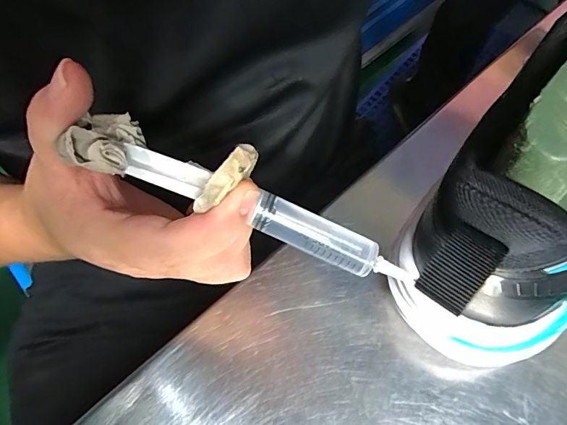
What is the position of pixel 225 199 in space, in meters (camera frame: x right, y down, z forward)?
(-0.022, -0.005, 0.152)

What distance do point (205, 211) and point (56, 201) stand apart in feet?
0.243

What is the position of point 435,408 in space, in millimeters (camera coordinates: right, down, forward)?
(75, 96, 198)

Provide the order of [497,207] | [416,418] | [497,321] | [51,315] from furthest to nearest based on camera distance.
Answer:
[51,315] → [416,418] → [497,321] → [497,207]

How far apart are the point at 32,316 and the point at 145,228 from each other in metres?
0.327

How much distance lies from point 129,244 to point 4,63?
0.131 metres

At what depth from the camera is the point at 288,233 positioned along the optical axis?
174 millimetres

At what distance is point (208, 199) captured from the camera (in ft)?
0.501

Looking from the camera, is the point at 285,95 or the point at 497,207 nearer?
the point at 497,207

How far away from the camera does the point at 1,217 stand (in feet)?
0.735

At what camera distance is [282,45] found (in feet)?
0.860

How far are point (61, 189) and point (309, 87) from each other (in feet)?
0.568

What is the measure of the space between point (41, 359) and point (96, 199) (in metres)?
0.283

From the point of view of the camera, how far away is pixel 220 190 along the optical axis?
0.491 feet

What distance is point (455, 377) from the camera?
0.668ft

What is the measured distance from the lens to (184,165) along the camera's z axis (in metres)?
0.171

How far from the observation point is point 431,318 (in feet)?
0.606

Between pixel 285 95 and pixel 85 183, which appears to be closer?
pixel 85 183

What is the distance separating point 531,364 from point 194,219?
18.2 cm

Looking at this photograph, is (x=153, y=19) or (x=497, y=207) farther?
(x=153, y=19)

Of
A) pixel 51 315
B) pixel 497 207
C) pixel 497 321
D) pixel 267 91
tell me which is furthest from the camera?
pixel 51 315

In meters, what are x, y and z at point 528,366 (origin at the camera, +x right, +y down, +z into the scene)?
(0.123, 0.077, 0.203)

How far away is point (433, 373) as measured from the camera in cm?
20.6
